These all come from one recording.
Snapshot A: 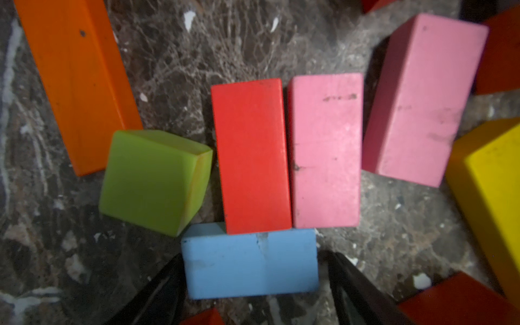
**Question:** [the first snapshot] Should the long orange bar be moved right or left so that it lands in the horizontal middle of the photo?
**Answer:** right

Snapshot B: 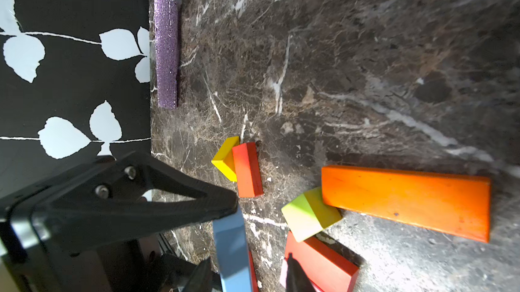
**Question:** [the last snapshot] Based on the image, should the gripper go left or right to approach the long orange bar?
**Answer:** right

